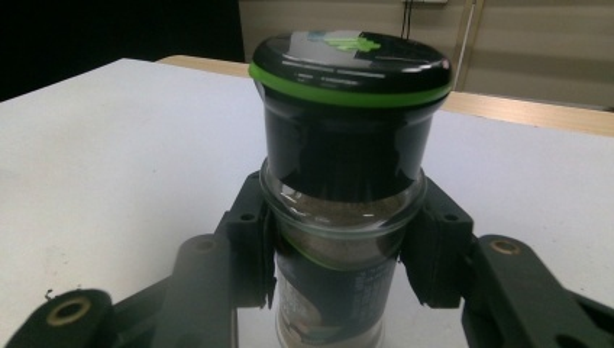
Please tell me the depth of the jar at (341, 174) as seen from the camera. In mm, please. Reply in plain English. Along the camera's viewing axis, the jar at (341, 174) is 57 mm out.
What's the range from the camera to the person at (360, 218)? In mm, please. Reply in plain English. This photo doesn't show any person.
